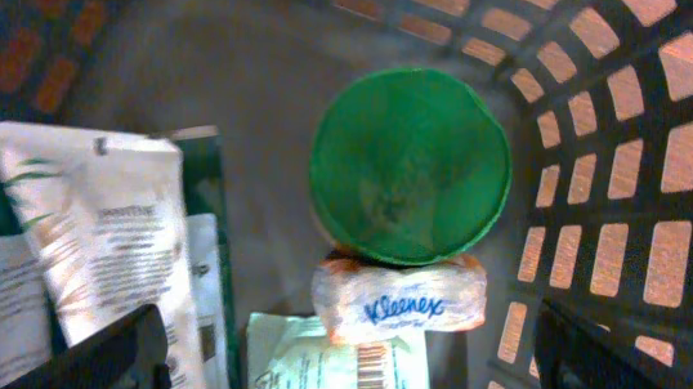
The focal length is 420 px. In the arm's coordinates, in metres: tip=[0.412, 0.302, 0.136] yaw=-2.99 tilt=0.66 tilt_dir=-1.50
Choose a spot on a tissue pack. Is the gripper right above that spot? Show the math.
Tissue pack: pixel (398, 303)
Going straight down, the gripper lands at: (340, 308)
Error right in the picture ≈ 0.019 m
Error up in the picture ≈ 0.002 m
Picture right, in the arm's axes = (cos(yaw), sin(yaw)) = (cos(-2.99), sin(-2.99)) = (-0.989, -0.151)
Picture up, in the arm's axes = (-sin(yaw), cos(yaw)) = (0.151, -0.989)
Move = error right × picture right + error up × picture up = 0.019 × (-0.989, -0.151) + 0.002 × (0.151, -0.989) = (-0.018, -0.005) m
New position = tip + move = (0.412, 0.302) + (-0.018, -0.005) = (0.394, 0.297) m
Distance to move = √((-0.018)² + (-0.005)²) = 0.019 m
Lined up (within 0.02 m)? 0.019 < 0.02, so yes
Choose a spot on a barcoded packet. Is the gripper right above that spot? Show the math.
Barcoded packet: pixel (323, 367)
Going straight down, the gripper lands at: (340, 308)
Error right in the picture ≈ -0.005 m
Error up in the picture ≈ -0.030 m
Picture right, in the arm's axes = (cos(yaw), sin(yaw)) = (cos(-2.99), sin(-2.99)) = (-0.989, -0.151)
Picture up, in the arm's axes = (-sin(yaw), cos(yaw)) = (0.151, -0.989)
Move = error right × picture right + error up × picture up = -0.005 × (-0.989, -0.151) + (-0.030) × (0.151, -0.989) = (0.000, 0.030) m
New position = tip + move = (0.412, 0.302) + (0.000, 0.030) = (0.412, 0.332) m
Distance to move = √(0.000² + 0.030²) = 0.030 m
Lined up (within 0.02 m)? 0.030 ≥ 0.02, so no
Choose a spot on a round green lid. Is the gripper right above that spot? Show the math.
Round green lid: pixel (408, 165)
Going straight down, the gripper lands at: (340, 308)
Error right in the picture ≈ 0.022 m
Error up in the picture ≈ 0.045 m
Picture right, in the arm's axes = (cos(yaw), sin(yaw)) = (cos(-2.99), sin(-2.99)) = (-0.989, -0.151)
Picture up, in the arm's axes = (-sin(yaw), cos(yaw)) = (0.151, -0.989)
Move = error right × picture right + error up × picture up = 0.022 × (-0.989, -0.151) + 0.045 × (0.151, -0.989) = (-0.015, -0.048) m
New position = tip + move = (0.412, 0.302) + (-0.015, -0.048) = (0.397, 0.254) m
Distance to move = √((-0.015)² + (-0.048)²) = 0.050 m
Lined up (within 0.02 m)? 0.050 ≥ 0.02, so no
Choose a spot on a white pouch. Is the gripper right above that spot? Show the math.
White pouch: pixel (107, 228)
Going straight down, the gripper lands at: (340, 308)
Error right in the picture ≈ -0.089 m
Error up in the picture ≈ 0.027 m
Picture right, in the arm's axes = (cos(yaw), sin(yaw)) = (cos(-2.99), sin(-2.99)) = (-0.989, -0.151)
Picture up, in the arm's axes = (-sin(yaw), cos(yaw)) = (0.151, -0.989)
Move = error right × picture right + error up × picture up = -0.089 × (-0.989, -0.151) + 0.027 × (0.151, -0.989) = (0.092, -0.013) m
New position = tip + move = (0.412, 0.302) + (0.092, -0.013) = (0.504, 0.289) m
Distance to move = √(0.092² + (-0.013)²) = 0.093 m
Lined up (within 0.02 m)? 0.093 ≥ 0.02, so no
